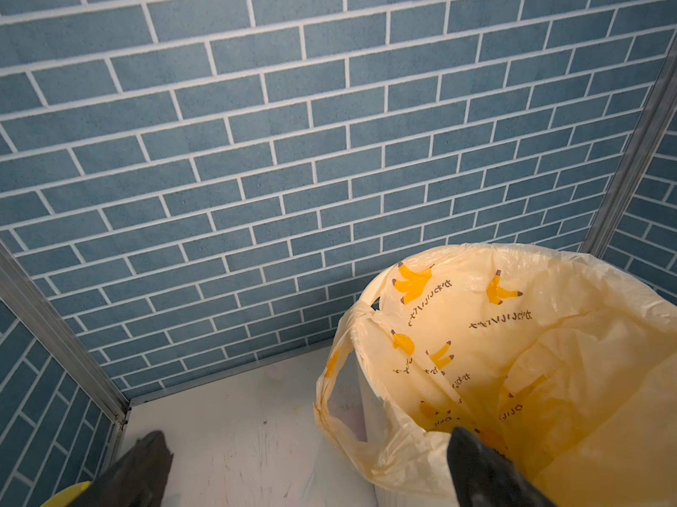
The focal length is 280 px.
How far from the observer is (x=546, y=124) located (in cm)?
61.9

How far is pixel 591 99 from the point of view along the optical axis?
0.628 meters

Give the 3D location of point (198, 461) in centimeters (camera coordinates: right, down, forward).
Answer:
(-24.8, 34.4, 45.7)

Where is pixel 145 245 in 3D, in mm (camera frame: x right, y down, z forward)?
(-321, -13, 439)

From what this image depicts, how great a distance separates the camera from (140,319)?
19.34 inches

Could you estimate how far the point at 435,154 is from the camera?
562 mm

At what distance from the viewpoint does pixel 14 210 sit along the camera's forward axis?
1.162 ft

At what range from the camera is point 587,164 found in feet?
2.316

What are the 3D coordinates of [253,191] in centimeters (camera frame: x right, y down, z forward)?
(-14.4, -9.5, 46.5)

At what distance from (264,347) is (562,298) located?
0.532 m

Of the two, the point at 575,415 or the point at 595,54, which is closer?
the point at 575,415

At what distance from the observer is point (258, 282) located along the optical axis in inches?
21.55

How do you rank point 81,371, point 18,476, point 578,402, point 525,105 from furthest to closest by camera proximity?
point 525,105
point 81,371
point 18,476
point 578,402

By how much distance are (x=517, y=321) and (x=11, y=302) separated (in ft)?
2.353

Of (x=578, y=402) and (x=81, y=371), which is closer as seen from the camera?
(x=578, y=402)

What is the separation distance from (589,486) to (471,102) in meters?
0.516

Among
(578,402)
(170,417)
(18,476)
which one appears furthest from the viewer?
(170,417)

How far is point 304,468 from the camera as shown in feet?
1.456

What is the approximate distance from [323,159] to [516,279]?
0.320 m

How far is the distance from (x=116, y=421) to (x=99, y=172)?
0.478 meters

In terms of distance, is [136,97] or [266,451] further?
[266,451]

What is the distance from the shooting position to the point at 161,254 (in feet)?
1.491

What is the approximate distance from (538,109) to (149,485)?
742mm
